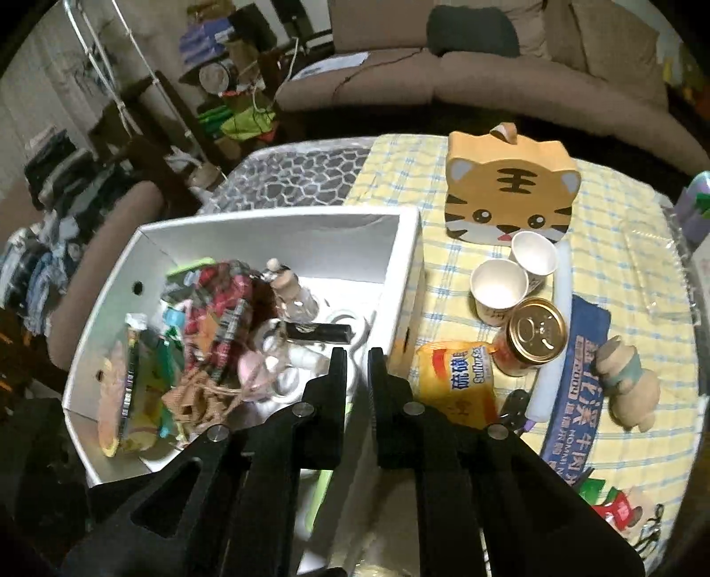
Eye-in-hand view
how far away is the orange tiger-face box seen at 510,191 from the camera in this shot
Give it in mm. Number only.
212

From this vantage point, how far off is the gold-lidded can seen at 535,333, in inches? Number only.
6.5

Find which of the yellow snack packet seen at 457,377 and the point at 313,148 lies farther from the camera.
point at 313,148

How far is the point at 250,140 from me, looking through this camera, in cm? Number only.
123.0

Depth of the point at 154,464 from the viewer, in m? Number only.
0.223

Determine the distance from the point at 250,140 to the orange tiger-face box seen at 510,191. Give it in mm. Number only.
1406

